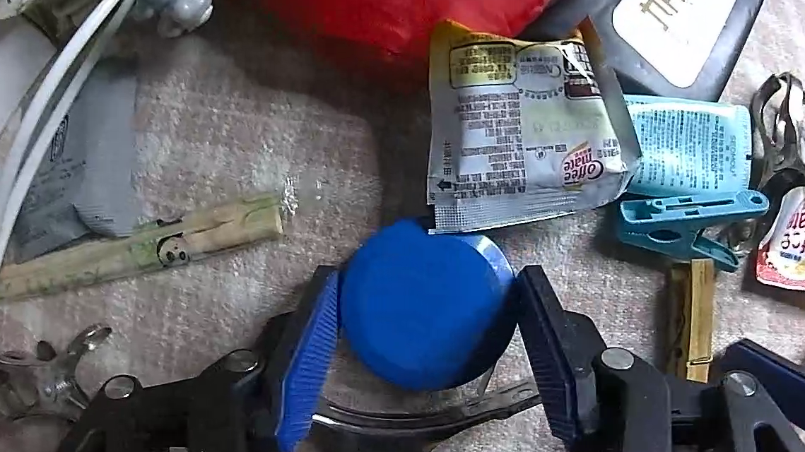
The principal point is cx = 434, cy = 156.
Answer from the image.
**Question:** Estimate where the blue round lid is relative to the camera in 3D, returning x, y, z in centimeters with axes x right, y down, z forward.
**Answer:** (0.0, 3.5, 10.4)

